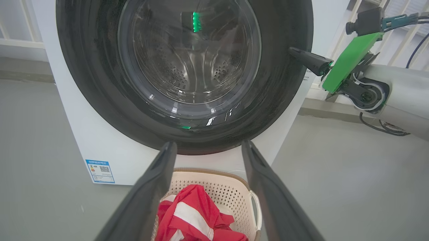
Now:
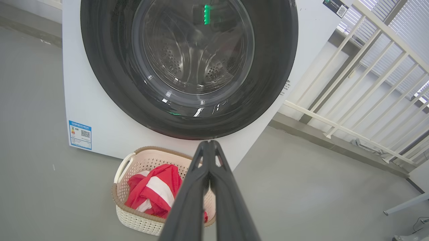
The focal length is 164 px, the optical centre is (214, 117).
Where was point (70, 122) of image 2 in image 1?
[87, 160]
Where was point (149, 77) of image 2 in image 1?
[150, 96]
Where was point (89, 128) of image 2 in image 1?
[107, 163]
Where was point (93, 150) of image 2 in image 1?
[116, 183]
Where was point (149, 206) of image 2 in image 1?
[181, 236]
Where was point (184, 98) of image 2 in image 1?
[193, 110]
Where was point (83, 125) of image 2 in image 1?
[99, 161]
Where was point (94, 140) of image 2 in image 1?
[114, 174]
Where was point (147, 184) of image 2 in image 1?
[174, 213]
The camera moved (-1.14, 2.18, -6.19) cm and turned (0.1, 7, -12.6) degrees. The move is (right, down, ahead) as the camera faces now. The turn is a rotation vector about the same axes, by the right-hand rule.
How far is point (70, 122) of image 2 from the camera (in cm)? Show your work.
In image 1: (87, 160)
Lens distortion: too large to triangulate
Estimated depth ≈ 50.0 cm
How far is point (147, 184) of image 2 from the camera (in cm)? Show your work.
In image 1: (174, 213)
Lens distortion: small
With the camera's turn undone = (174, 213) rotated by (-0.1, -7, 12.6) degrees = (131, 204)
Disparity in y = 204 - 184 = 20 px
Pixels from centre = 204 - 117 = 87 px
Depth = (focal length × move down - pixels from centre × move ahead) / disparity = (164 × 2.18 - 87 × (-6.19)) / 20 = (357.52 - (-538.53)) / 20 = 896.05 / 20 = 44.8 cm
